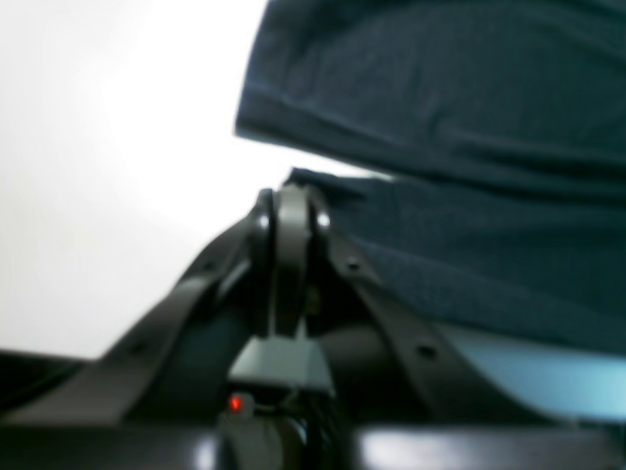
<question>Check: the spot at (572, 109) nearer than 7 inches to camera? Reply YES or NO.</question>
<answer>NO.</answer>
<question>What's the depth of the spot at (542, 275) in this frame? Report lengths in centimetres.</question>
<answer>The depth is 20.5 centimetres.</answer>
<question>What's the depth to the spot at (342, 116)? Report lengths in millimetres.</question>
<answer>Approximately 195 millimetres.</answer>
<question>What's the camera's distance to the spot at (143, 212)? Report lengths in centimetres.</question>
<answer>Around 16.1 centimetres.</answer>
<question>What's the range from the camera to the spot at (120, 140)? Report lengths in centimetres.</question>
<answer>Somewhere near 16.8 centimetres.</answer>
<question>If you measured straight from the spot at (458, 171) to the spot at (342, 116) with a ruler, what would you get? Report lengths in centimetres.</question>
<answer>About 7.1 centimetres, straight-line.</answer>
